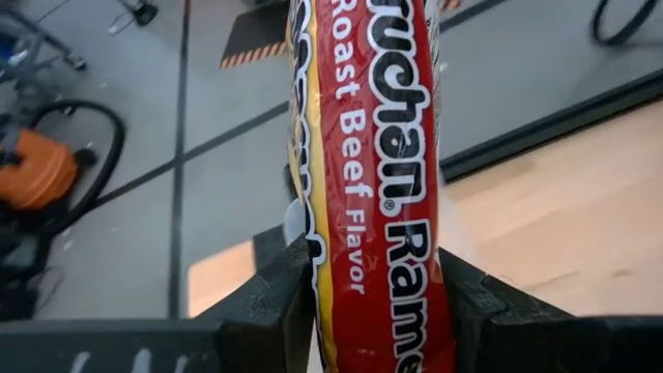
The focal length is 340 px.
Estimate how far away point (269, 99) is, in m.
1.805
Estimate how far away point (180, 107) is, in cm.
212.6
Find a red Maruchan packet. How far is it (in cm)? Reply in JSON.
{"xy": [363, 41], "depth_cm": 6.4}
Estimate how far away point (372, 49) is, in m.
0.064
